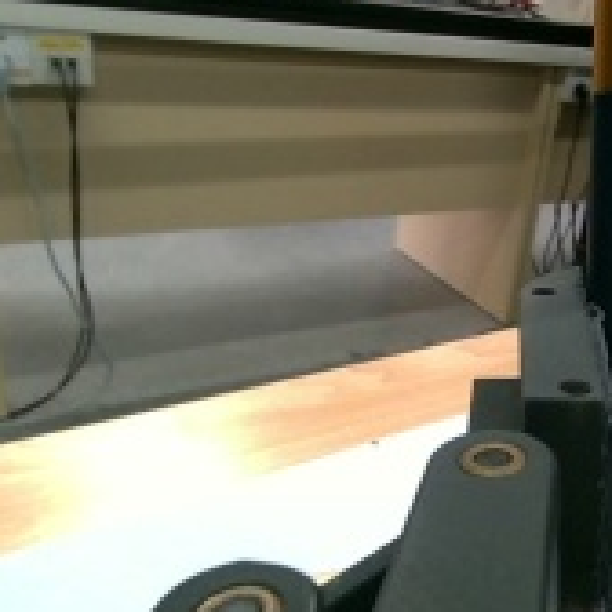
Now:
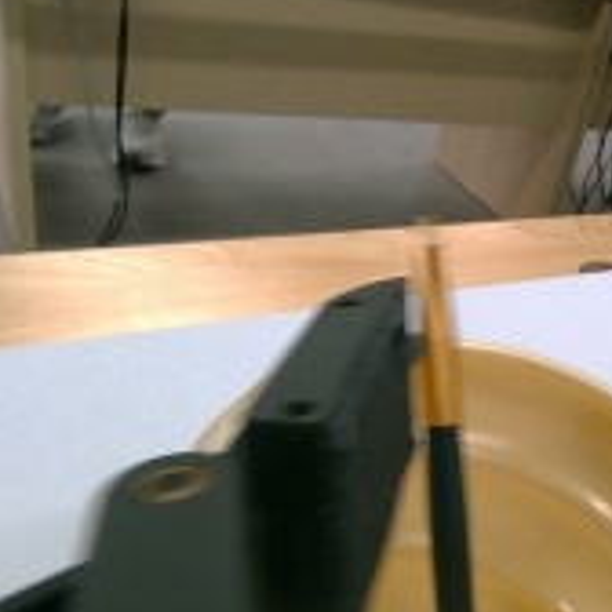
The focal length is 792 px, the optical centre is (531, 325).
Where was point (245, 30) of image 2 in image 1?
[196, 151]
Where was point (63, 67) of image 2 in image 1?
[18, 206]
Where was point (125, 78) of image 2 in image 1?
[81, 212]
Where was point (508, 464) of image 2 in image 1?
out of view
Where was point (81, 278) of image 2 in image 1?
[33, 469]
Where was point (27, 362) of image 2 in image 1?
out of view
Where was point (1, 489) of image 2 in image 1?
out of view
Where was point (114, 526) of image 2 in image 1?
on the gripper
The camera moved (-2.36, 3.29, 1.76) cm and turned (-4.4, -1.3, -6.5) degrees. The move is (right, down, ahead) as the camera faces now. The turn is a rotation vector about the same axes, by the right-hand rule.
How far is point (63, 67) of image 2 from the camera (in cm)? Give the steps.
Same point in image 1: (18, 206)
Lens distortion: too large to triangulate
Depth by eye ~ 126.8 cm
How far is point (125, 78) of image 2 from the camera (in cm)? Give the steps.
Same point in image 1: (81, 212)
Lens distortion: small
Without the rotation = (81, 212) rotated by (4.4, 1.3, 6.5) degrees = (116, 101)
Parallax in y = 101 - 78 = 23 px
Pixels from centre = 101 - 325 = -224 px
Depth = (focal length * move down - pixels from centre * move ahead) / parallax = (792 * 3.29 - (-224) * 1.76) / 23 = (2605.68 - (-394.24)) / 23 = 2999.92 / 23 = 130.4 cm
